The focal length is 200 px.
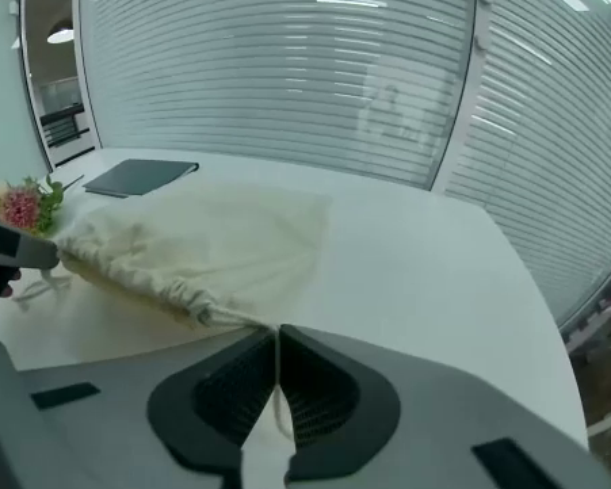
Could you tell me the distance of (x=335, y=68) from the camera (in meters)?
0.307

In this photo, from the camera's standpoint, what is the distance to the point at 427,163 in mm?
390

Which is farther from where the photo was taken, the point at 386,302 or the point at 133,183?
the point at 133,183

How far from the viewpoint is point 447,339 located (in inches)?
6.68

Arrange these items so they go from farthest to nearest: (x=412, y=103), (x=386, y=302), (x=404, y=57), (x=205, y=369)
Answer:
1. (x=412, y=103)
2. (x=404, y=57)
3. (x=386, y=302)
4. (x=205, y=369)

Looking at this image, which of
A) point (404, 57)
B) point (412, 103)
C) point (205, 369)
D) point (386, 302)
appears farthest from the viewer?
point (412, 103)

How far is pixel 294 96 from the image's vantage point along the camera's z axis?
354 millimetres

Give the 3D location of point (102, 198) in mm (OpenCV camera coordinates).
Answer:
(-368, -78, 259)

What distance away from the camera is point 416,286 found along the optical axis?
0.700 ft

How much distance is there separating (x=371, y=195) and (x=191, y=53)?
50.7cm

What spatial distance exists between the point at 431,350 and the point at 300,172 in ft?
1.134

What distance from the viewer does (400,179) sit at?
1.400ft

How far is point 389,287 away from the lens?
209 millimetres

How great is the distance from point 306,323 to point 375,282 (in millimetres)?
88

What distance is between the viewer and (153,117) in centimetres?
40.9

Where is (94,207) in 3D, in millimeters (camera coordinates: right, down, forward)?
(-360, -56, 237)

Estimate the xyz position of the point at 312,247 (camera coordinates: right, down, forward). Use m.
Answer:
(0.008, 0.003, 0.238)

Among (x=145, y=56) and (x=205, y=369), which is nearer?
(x=205, y=369)

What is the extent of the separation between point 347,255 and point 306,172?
0.220m

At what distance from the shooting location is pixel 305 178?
1.204ft

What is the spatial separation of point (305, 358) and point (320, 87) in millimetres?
436

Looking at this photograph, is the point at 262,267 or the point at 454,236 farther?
the point at 454,236

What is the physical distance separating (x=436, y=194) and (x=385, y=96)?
0.229 m
